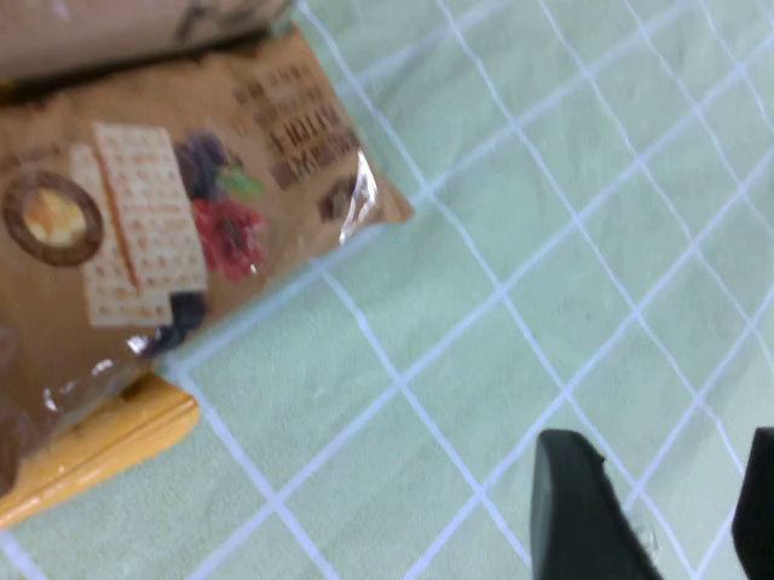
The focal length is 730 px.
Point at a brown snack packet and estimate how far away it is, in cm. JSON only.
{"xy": [165, 190], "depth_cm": 15.7}
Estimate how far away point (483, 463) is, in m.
0.227
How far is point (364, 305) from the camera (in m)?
0.219
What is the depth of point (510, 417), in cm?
23.8
